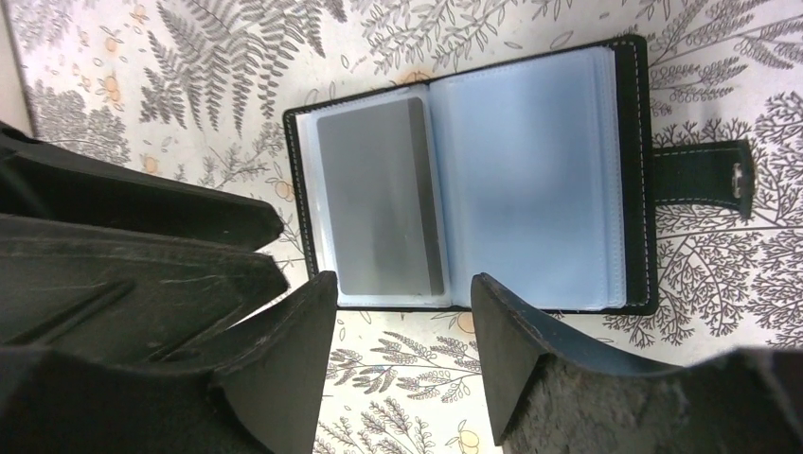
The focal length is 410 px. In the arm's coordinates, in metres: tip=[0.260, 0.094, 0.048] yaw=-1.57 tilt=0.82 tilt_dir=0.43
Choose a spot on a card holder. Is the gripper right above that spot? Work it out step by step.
Card holder: at (472, 172)
Going straight down, the gripper lands at: (433, 263)
Offset right in the image ≈ 0.016 m
Offset up in the image ≈ 0.039 m
Image right, in the arm's axes = (cos(yaw), sin(yaw)) = (cos(-1.57), sin(-1.57)) = (0.001, -1.000)
Image up, in the arm's axes = (-sin(yaw), cos(yaw)) = (1.000, 0.001)
Move = offset right × image right + offset up × image up = 0.016 × (0.001, -1.000) + 0.039 × (1.000, 0.001) = (0.039, -0.016) m
Goal = tip + move = (0.260, 0.094) + (0.039, -0.016) = (0.299, 0.078) m
Length of the move = √(0.039² + (-0.016)²) = 0.042 m
Lined up (within 0.02 m)? 0.042 ≥ 0.02, so no
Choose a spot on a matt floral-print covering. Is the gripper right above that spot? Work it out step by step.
Matt floral-print covering: at (166, 80)
Going straight down, the gripper lands at: (433, 263)
Offset right in the image ≈ -0.174 m
Offset up in the image ≈ 0.094 m
Image right, in the arm's axes = (cos(yaw), sin(yaw)) = (cos(-1.57), sin(-1.57)) = (0.001, -1.000)
Image up, in the arm's axes = (-sin(yaw), cos(yaw)) = (1.000, 0.001)
Move = offset right × image right + offset up × image up = -0.174 × (0.001, -1.000) + 0.094 × (1.000, 0.001) = (0.094, 0.174) m
Goal = tip + move = (0.260, 0.094) + (0.094, 0.174) = (0.354, 0.268) m
Length of the move = √(0.094² + 0.174²) = 0.198 m
Lined up (within 0.02 m)? 0.198 ≥ 0.02, so no
